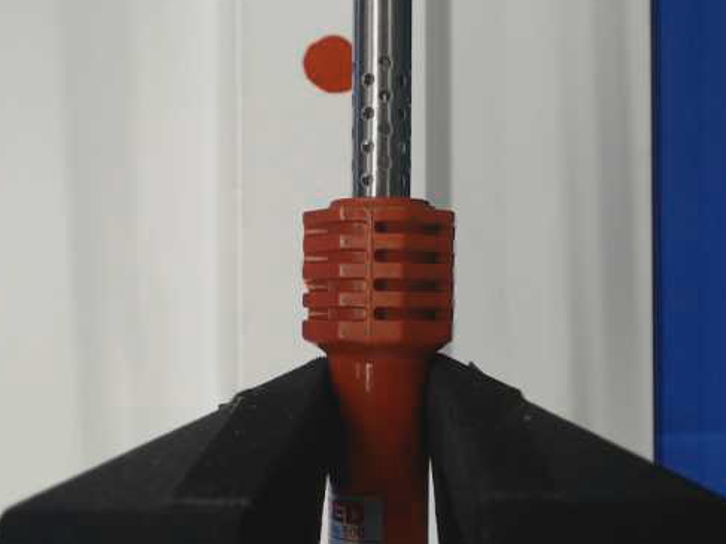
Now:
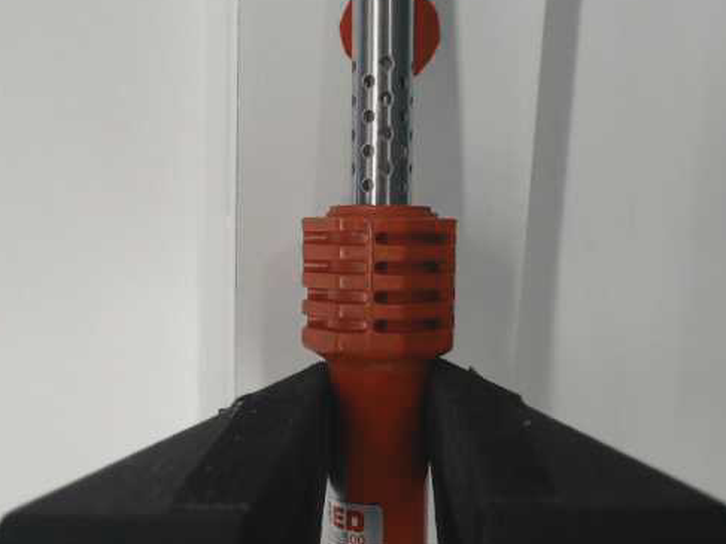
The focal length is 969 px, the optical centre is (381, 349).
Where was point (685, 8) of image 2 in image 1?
[543, 80]
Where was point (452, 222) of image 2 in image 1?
moved
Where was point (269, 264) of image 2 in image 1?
[286, 228]
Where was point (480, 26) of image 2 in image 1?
[414, 84]
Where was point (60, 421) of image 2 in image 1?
[145, 344]
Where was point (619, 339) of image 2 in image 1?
[522, 293]
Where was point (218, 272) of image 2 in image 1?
[252, 241]
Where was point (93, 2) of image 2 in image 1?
[177, 75]
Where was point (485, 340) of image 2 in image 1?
hidden
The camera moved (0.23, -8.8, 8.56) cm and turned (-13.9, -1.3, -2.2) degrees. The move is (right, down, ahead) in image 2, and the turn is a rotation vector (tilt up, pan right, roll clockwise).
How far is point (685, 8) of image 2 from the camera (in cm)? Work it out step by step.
In image 1: (543, 80)
Lens distortion: small
Corrected for the turn = (543, 80) rotated by (13.9, 1.3, 2.2) degrees = (600, -191)
Parallax in y = -191 - 8 = -199 px
Pixels from centre = -191 - 349 = -540 px
Depth = (focal length × move down - pixels from centre × move ahead) / parallax = (969 × (-8.8) - (-540) × 8.56) / (-199) = (-8527.2 - (-4622.4)) / (-199) = -3904.8 / (-199) = 19.6 cm
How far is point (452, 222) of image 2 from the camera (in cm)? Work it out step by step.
In image 1: it moved, so can't triangulate
Estimated depth ≈ 15.3 cm
